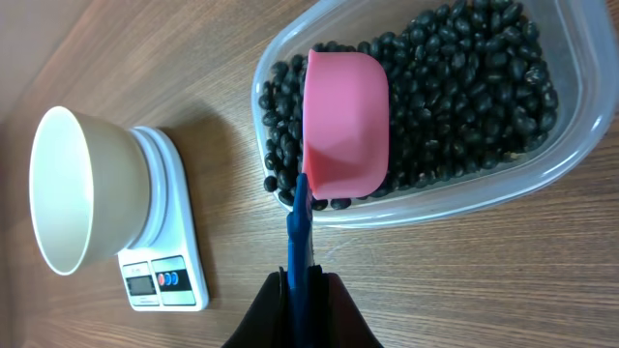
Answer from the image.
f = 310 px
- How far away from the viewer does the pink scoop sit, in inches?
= 5
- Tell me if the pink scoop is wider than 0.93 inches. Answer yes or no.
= yes
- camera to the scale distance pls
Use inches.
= 14
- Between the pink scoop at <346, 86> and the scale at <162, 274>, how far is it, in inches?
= 13
